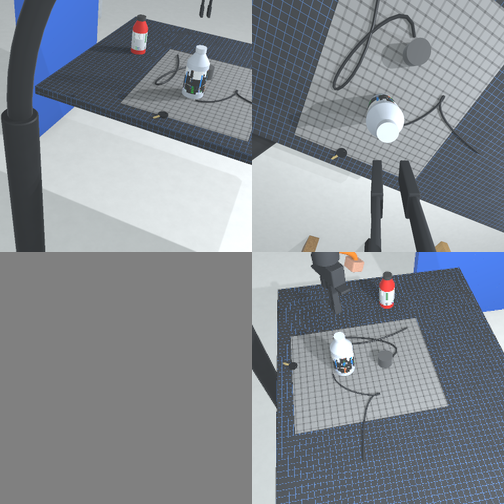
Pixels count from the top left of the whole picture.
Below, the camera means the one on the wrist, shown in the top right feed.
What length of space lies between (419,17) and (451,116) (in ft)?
0.73

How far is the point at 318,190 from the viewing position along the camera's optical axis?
159.4cm

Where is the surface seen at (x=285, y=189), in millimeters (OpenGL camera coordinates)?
(-1088, -740, -1573)

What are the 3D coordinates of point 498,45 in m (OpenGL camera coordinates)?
(0.246, 0.165, -0.276)

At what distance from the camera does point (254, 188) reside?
1556mm

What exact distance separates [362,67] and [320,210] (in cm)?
199.2

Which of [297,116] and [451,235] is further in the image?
[451,235]

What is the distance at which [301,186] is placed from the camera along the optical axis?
156.6 centimetres

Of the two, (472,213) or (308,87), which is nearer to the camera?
(308,87)

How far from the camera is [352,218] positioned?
5.870 ft

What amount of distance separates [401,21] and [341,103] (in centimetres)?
20.4

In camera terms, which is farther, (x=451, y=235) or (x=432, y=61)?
(x=451, y=235)

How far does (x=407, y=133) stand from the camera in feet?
1.12

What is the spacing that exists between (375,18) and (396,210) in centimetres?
200.7

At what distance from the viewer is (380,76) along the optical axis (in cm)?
29.1

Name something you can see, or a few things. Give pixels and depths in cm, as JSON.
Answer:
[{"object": "cylinder", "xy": [417, 52], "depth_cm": 24.3}, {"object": "bottle", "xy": [384, 116], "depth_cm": 19.3}, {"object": "key", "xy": [340, 153], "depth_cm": 35.5}]

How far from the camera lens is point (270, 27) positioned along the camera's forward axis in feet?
0.83

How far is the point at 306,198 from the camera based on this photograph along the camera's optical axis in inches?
64.48
